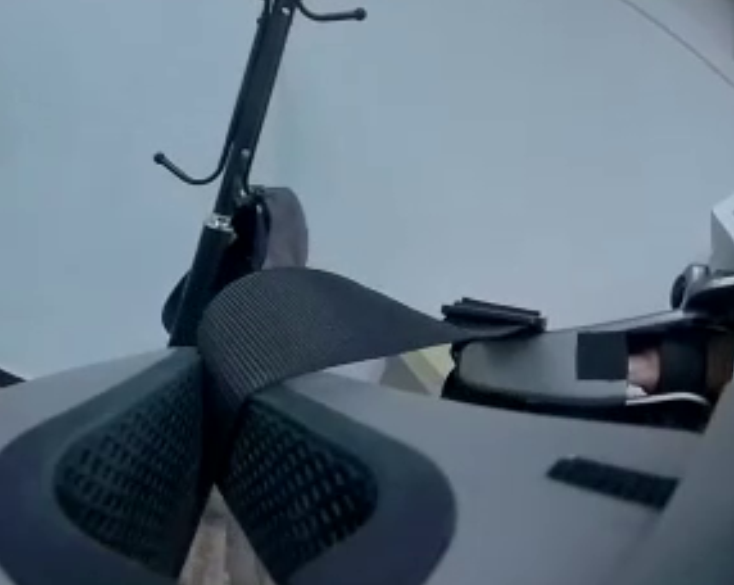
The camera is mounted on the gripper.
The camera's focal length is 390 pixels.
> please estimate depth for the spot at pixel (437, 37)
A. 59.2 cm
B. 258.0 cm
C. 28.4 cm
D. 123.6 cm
D. 123.6 cm
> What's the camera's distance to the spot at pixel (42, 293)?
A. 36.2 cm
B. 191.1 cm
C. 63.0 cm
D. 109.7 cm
D. 109.7 cm
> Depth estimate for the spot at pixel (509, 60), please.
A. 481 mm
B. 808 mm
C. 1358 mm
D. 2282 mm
C. 1358 mm
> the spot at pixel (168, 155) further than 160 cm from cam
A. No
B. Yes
A. No
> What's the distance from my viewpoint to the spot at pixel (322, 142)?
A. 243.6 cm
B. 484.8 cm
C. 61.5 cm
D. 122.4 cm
D. 122.4 cm
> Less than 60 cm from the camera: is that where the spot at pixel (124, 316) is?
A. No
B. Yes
A. No
